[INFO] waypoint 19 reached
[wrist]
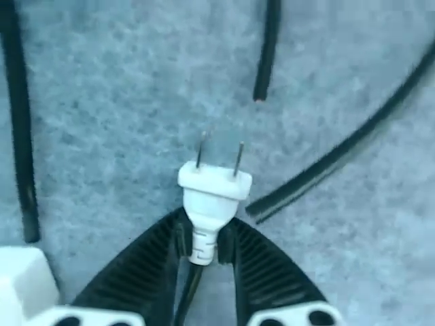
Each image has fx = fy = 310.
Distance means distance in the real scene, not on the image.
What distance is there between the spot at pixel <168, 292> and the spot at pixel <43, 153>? About 2.4 in apart.
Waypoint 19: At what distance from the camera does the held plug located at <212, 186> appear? I'd estimate 4.0 in.
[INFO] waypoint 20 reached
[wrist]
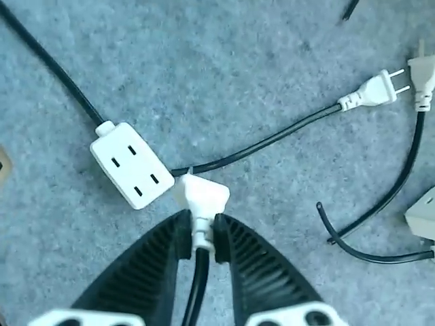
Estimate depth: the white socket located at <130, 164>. It's roughly 7.1 in from the lens.
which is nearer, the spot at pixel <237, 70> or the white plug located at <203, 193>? The closer one is the white plug located at <203, 193>.
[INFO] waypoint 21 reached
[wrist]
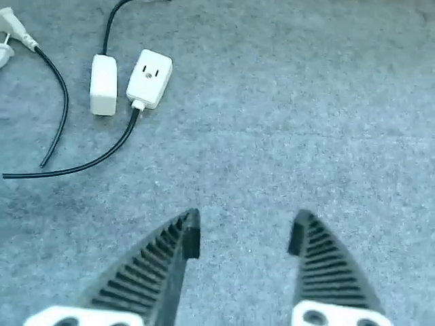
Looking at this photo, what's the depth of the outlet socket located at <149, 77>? Depth: 11.0 in.
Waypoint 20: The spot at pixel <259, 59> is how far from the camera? I'd estimate 8.3 in.
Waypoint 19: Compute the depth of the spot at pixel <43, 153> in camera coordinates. Looks like 4.0 in.
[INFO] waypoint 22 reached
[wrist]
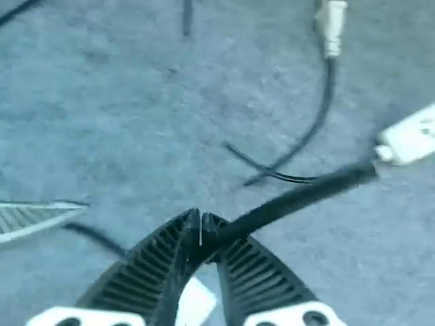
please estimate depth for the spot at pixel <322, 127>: Close to 9.2 in.
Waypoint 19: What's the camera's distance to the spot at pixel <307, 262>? 4.6 in or so.
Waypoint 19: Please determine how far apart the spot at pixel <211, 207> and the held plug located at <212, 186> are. Somewhere around 0.3 in.
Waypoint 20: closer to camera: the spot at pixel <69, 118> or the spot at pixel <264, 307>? the spot at pixel <264, 307>
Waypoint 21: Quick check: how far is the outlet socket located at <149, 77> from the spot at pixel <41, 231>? Straight line: 6.1 in.
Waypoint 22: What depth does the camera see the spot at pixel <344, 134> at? It's about 9.2 in away.
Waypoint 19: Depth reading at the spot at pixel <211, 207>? Its depth is about 4.2 in.
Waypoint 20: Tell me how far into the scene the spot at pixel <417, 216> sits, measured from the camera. 8.4 in or so.
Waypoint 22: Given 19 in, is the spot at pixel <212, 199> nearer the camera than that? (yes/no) Yes.
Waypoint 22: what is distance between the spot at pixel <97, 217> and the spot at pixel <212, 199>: 3.3 in or so.
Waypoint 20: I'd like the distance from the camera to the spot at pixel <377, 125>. Estimated at 8.8 in.
